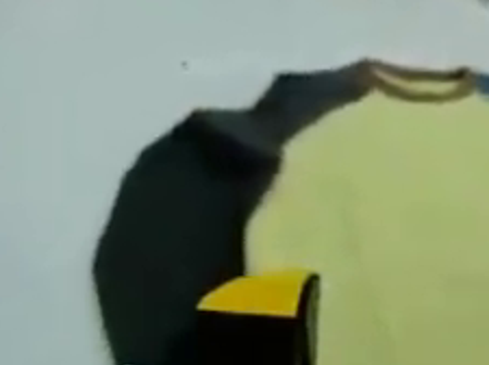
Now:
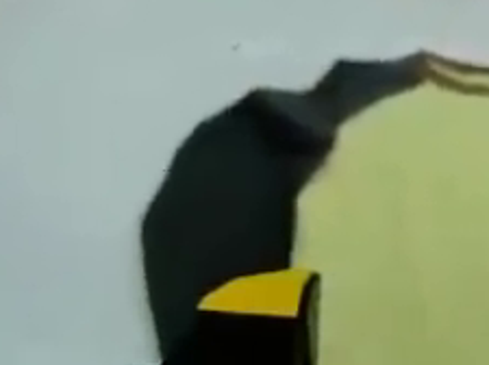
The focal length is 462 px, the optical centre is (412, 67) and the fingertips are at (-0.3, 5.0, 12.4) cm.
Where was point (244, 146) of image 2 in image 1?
[189, 169]
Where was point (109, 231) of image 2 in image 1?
[63, 260]
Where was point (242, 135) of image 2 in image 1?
[186, 158]
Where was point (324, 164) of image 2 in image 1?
[272, 183]
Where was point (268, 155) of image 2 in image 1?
[213, 177]
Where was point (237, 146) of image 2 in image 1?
[182, 170]
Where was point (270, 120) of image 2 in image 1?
[213, 141]
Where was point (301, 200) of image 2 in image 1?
[250, 224]
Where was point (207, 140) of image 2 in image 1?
[152, 165]
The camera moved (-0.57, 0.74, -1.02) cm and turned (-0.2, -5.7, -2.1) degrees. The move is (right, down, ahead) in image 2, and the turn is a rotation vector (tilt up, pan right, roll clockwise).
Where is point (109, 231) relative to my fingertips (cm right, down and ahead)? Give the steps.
Match in image 1: (63, 260)
Lens distortion: too large to triangulate
Estimated depth ≈ 22.6 cm
Right of the camera ≈ -18.6 cm
Down from the camera ≈ 10.1 cm
From the fingertips = (right, down, depth) − fingertips = (-18.6, 10.1, 22.6) − (-0.3, 5.0, 12.4) = (-18.3, 5.1, 10.2) cm
Between the fingers? no
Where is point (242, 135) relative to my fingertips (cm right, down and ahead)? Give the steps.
Match in image 1: (186, 158)
Lens distortion: too large to triangulate
Estimated depth ≈ 33.1 cm
Right of the camera ≈ -12.9 cm
Down from the camera ≈ 5.2 cm
From the fingertips = (right, down, depth) − fingertips = (-12.9, 5.2, 33.1) − (-0.3, 5.0, 12.4) = (-12.6, 0.2, 20.7) cm
Between the fingers? no
